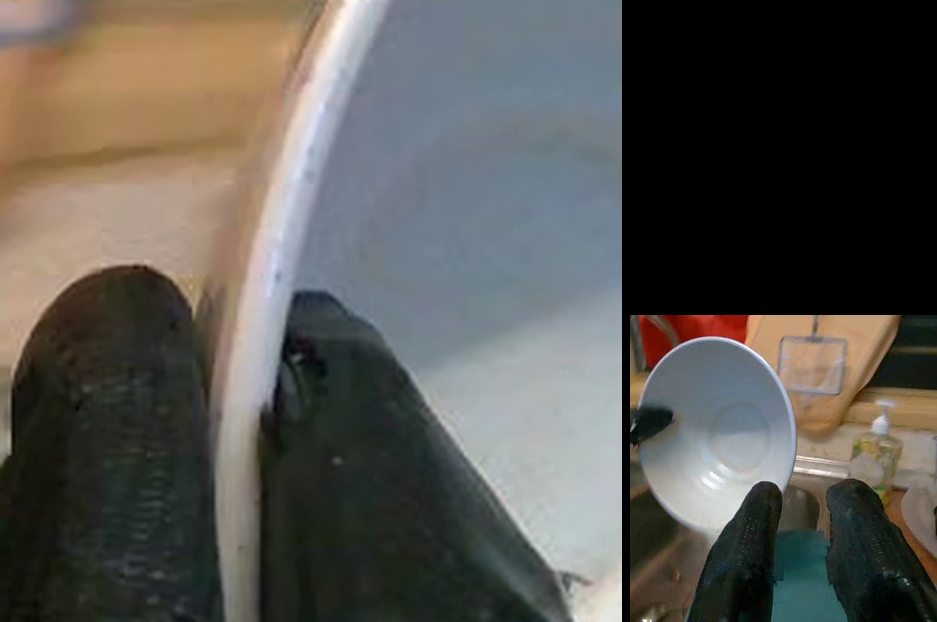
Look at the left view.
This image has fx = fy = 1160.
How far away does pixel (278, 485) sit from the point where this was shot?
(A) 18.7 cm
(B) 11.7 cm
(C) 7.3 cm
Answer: (C) 7.3 cm
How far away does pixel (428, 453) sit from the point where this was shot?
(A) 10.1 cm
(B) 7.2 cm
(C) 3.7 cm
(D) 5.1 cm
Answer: (B) 7.2 cm
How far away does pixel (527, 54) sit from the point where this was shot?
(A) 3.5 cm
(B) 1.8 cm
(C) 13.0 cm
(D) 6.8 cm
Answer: (C) 13.0 cm
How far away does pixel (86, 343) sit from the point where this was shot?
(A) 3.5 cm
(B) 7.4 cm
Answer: (B) 7.4 cm
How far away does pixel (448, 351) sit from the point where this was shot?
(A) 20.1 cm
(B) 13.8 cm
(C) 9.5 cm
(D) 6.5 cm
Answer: (B) 13.8 cm
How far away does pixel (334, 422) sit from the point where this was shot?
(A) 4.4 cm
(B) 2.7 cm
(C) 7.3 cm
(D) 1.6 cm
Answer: (C) 7.3 cm
